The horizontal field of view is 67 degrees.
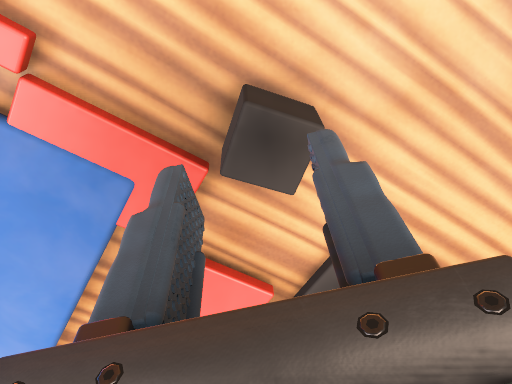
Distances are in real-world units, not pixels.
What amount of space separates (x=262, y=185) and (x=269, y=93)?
0.046 metres

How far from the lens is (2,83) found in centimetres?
18.9

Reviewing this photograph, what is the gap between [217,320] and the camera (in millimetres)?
67

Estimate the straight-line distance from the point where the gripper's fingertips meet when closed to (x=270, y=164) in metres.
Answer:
0.034

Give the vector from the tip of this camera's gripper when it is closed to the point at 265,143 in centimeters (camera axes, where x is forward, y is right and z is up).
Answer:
(2.6, 0.6, 1.7)

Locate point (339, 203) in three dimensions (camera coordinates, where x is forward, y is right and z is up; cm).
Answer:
(10.3, 2.2, -0.3)

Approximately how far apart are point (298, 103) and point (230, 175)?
5.1 centimetres

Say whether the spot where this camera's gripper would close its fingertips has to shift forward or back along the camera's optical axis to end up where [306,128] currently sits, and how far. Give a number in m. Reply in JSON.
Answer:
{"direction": "forward", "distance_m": 0.023}

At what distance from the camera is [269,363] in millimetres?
58

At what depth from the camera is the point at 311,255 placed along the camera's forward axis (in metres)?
0.255

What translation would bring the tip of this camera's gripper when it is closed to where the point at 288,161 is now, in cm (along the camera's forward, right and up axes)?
(3.1, 1.7, 0.9)

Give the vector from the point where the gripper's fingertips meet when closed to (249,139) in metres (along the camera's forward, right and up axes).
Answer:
(0.024, -0.002, 0.019)

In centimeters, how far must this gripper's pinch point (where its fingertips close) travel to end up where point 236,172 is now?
3.4

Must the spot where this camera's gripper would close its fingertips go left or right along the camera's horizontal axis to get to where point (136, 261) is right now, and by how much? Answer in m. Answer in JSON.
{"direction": "left", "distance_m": 0.030}

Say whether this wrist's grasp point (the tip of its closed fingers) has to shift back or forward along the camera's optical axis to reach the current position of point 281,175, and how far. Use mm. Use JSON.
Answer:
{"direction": "forward", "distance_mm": 35}

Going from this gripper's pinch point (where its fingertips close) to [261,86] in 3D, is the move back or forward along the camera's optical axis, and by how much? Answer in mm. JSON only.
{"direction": "forward", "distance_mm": 42}

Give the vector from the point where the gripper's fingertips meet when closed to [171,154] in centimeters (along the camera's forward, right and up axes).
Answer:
(4.9, -4.3, 1.4)

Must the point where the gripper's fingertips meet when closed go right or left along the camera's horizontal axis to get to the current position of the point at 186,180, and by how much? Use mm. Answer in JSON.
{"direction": "left", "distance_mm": 25}

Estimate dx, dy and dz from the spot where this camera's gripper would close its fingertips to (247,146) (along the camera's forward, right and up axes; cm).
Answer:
(2.6, -0.3, 1.6)

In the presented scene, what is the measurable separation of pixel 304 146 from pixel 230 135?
0.118 ft
